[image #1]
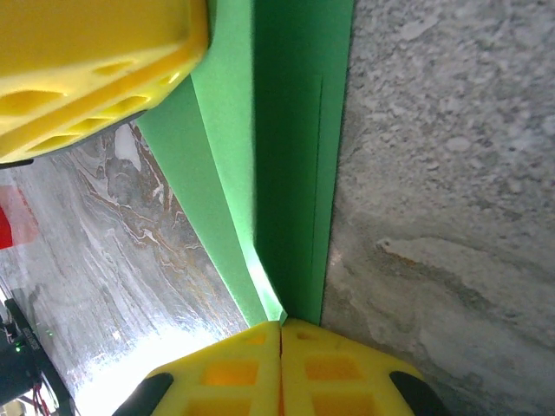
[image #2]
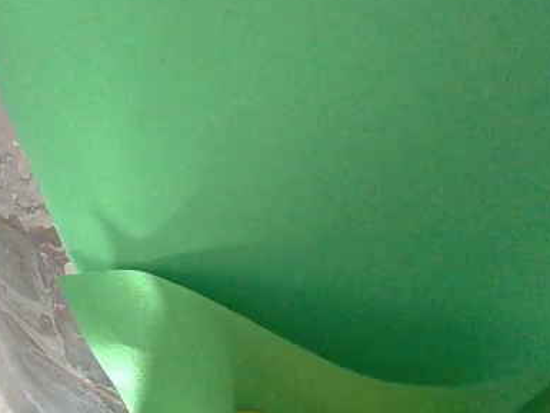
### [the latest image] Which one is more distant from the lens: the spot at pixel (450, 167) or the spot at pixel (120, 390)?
spot at pixel (120, 390)

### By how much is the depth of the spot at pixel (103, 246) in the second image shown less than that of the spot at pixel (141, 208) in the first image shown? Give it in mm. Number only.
36

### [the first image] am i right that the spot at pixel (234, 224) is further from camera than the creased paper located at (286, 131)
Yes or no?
yes

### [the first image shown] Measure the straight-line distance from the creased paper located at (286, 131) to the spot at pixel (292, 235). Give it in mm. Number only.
24

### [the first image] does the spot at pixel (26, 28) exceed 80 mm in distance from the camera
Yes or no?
no

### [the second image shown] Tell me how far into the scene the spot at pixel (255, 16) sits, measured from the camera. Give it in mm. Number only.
61

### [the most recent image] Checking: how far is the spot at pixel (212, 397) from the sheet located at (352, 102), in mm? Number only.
59

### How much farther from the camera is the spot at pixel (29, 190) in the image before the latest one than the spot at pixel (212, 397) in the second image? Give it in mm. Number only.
164

